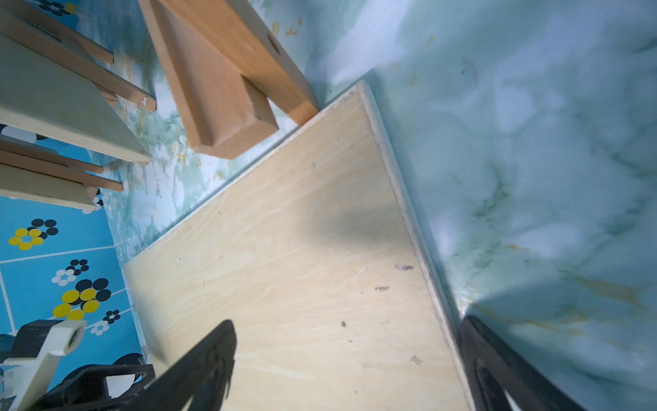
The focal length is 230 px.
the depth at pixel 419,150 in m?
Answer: 0.095m
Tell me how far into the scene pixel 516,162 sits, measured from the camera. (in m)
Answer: 0.078m
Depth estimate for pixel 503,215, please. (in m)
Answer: 0.082m
